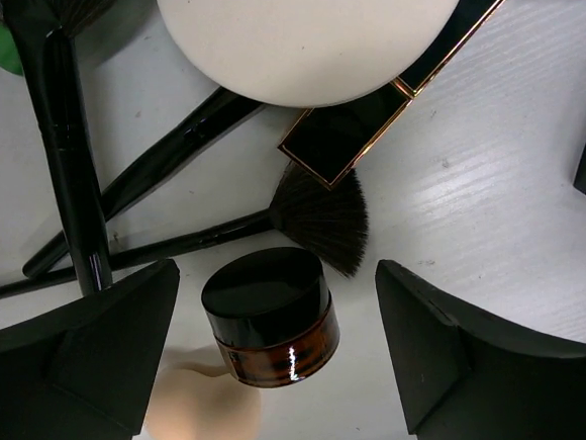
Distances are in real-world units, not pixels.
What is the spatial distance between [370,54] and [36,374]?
10.0 cm

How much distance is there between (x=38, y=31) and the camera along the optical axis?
4.47 inches

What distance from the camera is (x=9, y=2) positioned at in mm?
110

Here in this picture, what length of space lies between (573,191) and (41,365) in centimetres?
16.8

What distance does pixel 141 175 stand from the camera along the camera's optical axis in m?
0.147

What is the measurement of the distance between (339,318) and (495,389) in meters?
0.109

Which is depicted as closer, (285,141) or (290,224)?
(285,141)

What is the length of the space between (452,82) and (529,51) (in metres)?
0.025

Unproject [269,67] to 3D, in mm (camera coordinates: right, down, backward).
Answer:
(-6, -41, -107)

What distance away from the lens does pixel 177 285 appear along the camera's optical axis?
0.155 m

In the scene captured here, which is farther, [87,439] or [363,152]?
[363,152]

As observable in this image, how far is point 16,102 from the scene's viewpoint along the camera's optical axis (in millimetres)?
148

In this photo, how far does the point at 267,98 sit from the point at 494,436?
0.304 ft

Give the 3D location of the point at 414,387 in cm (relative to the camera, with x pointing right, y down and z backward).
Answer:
(3.4, 4.7, -10.9)

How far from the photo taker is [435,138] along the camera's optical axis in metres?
0.138

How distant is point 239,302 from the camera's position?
133mm

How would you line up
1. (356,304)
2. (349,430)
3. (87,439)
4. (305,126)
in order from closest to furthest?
(87,439)
(305,126)
(356,304)
(349,430)

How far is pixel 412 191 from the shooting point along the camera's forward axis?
0.482 ft

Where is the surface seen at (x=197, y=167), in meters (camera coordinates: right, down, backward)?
(-0.037, -0.020, -0.152)

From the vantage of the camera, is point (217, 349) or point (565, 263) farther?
point (217, 349)

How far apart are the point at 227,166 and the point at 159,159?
25 mm

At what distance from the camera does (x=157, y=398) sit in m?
0.175

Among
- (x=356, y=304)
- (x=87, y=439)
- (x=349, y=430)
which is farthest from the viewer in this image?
(x=349, y=430)
